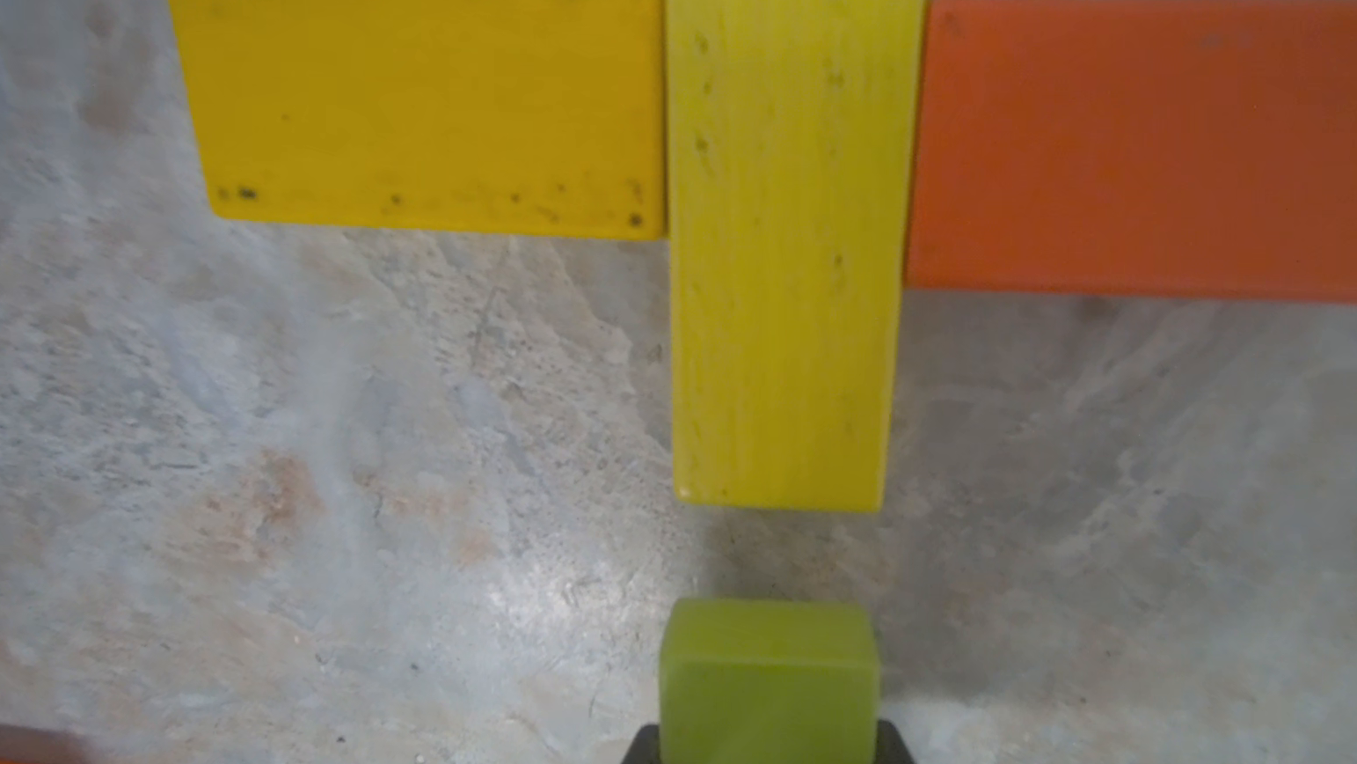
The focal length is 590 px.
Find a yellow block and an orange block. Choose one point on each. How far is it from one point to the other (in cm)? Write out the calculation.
Yellow block: pixel (417, 94), depth: about 7.2 cm
Orange block: pixel (1196, 148), depth: about 6.7 cm
Difference across the image: about 9.2 cm
Depth difference = 7.2 - 6.7 = 0.5 cm
Total distance = sqrt(difference across the image^2 + depth difference^2) = sqrt(9.2^2 + 0.5^2) = 9.2 cm
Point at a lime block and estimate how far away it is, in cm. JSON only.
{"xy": [767, 701], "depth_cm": 7.6}
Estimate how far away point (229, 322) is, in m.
0.10
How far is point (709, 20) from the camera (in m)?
0.07
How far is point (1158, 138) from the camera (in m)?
0.07
